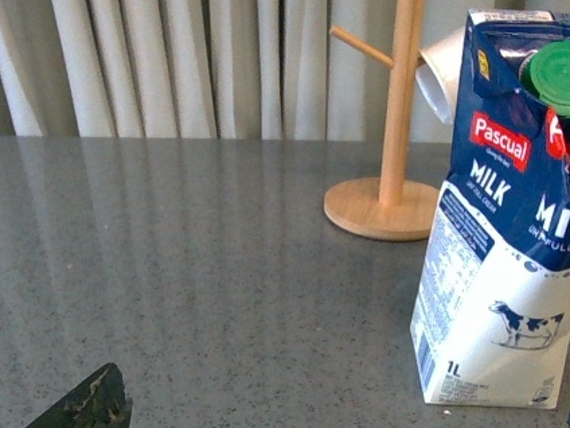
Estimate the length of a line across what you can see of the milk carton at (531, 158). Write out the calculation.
Actual span ~ 19.9 cm
Opposite edges: (486, 404), (558, 15)
Span in the image = sqrt((558 - 486)**2 + (404 - 15)**2) = 396 px
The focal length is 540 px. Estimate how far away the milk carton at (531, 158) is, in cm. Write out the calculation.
Depth = focal length * actual span / span in the image = 540 * 19.9 / 396 = 27.1 cm
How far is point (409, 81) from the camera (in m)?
0.45
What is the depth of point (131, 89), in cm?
69.7
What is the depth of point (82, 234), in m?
0.48
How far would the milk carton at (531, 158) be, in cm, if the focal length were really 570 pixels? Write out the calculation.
Depth = focal length * actual span / span in the image = 570 * 19.9 / 396 = 28.6 cm
